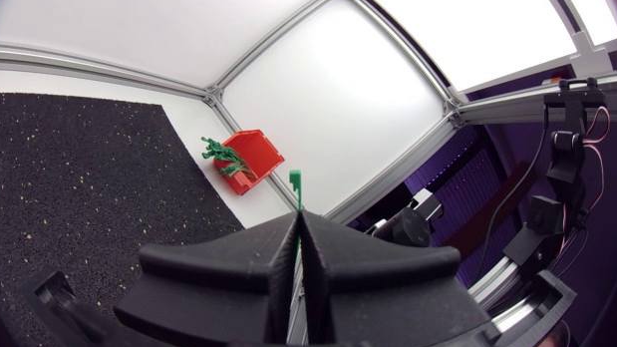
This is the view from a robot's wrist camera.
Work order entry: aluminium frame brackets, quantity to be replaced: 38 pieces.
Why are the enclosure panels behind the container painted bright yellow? They are white, not yellow.
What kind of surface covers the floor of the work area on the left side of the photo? A dark, speckled mat
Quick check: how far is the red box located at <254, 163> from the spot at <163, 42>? around 49.9 cm
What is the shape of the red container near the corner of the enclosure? The red container is an open-topped, roughly rectangular bin.
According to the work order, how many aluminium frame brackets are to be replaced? The work order states that 38 pieces are to be replaced.
